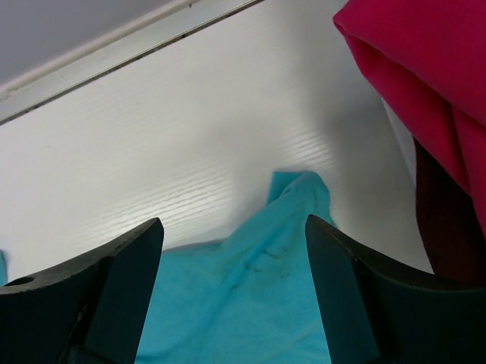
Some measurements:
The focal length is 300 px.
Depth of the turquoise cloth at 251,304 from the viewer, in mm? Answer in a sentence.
That's 265 mm.
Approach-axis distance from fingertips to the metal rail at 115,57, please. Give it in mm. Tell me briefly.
Around 175 mm forward.
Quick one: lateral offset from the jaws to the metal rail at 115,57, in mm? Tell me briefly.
About 108 mm to the left.
